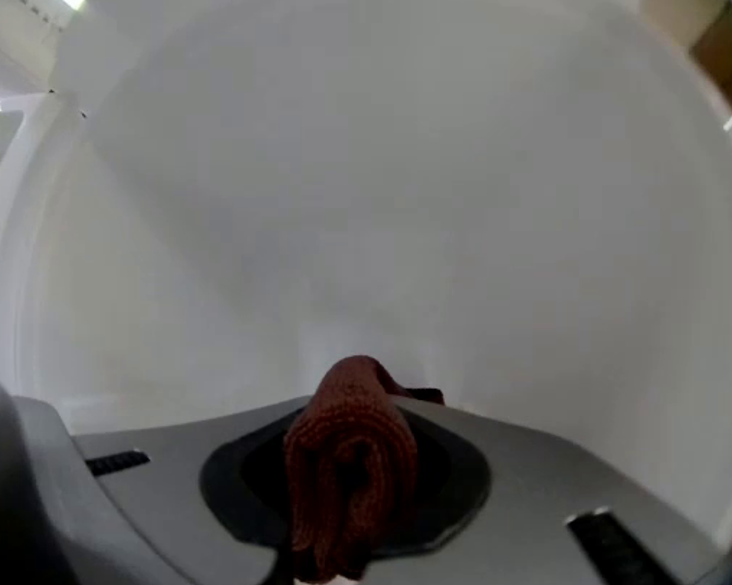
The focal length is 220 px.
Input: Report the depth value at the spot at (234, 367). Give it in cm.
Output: Around 17.5 cm
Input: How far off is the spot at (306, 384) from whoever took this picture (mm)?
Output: Around 176 mm
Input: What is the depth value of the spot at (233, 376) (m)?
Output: Around 0.174 m
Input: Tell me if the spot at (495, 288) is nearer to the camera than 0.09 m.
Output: No
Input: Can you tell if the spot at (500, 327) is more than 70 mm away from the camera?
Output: Yes
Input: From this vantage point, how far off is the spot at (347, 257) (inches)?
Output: Around 7.2 in
